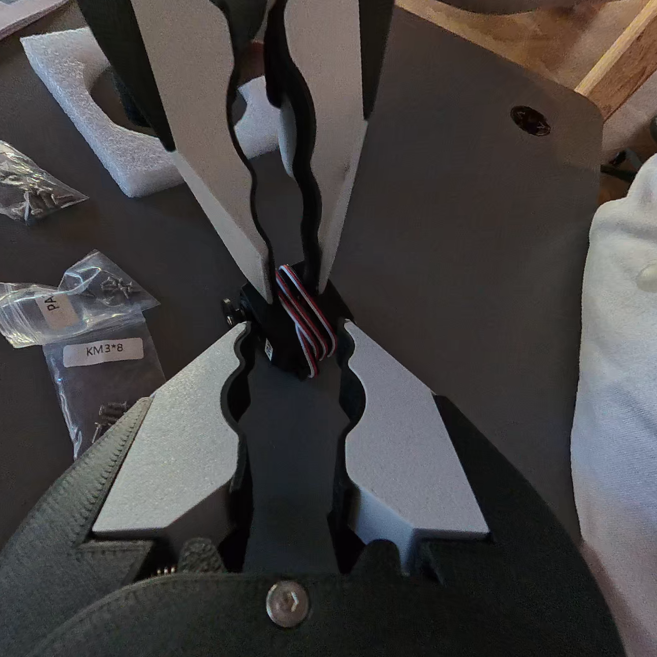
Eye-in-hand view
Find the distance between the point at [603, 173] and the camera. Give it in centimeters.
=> ~247.1 centimeters
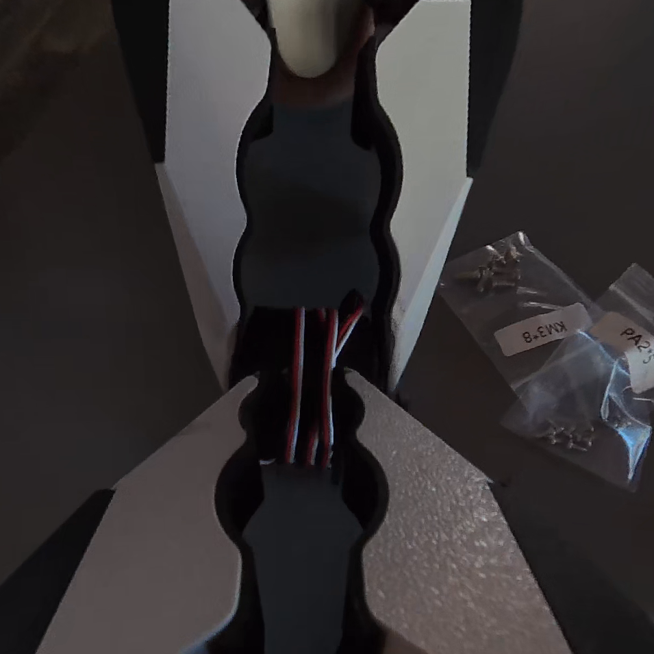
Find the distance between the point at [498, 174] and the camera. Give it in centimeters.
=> ~22.7 centimeters
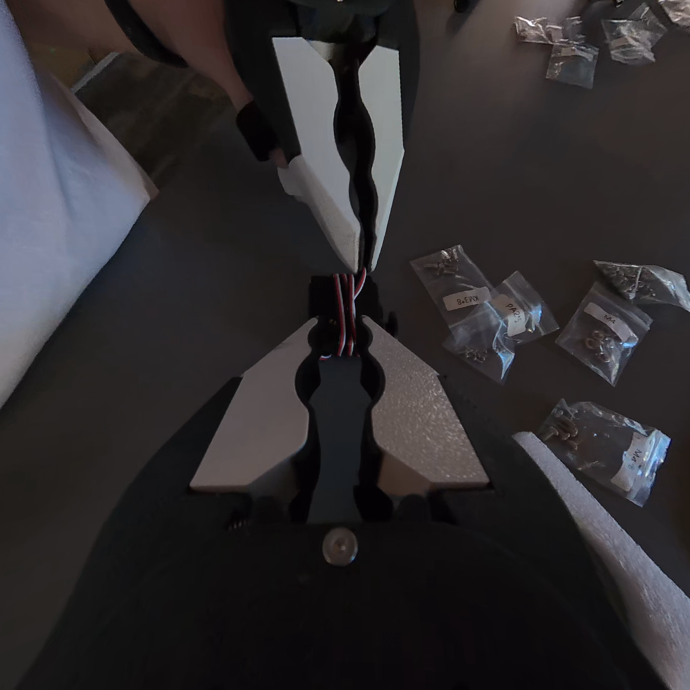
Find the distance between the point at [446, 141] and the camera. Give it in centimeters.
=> ~23.5 centimeters
